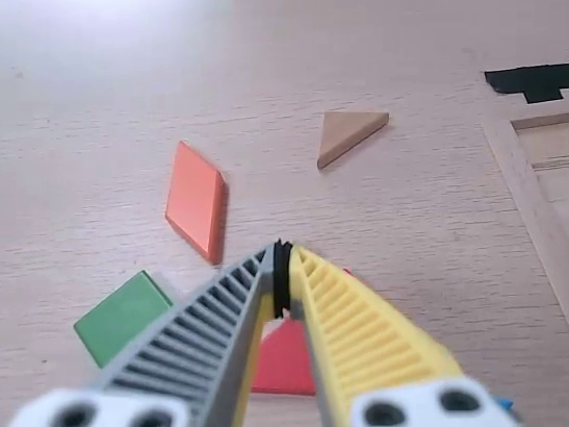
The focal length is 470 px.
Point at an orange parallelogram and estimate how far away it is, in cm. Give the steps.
Location: (194, 200)
Opposite edges: (167, 200), (227, 206)
Span in the image = sqrt((227 - 167)^2 + (206 - 200)^2) = 60 px
Physical span: about 2.9 cm
Distance = focal length * physical span / span in the image = 470 * 2.9 / 60 = 22.7 cm
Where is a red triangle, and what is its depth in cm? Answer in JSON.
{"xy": [286, 358], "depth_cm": 18.3}
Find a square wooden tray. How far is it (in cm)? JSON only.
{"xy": [519, 189], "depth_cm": 21.9}
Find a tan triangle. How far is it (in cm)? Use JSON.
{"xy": [350, 131], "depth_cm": 24.7}
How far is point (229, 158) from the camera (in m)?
0.253
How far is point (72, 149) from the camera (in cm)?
26.9
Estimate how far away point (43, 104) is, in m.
0.293
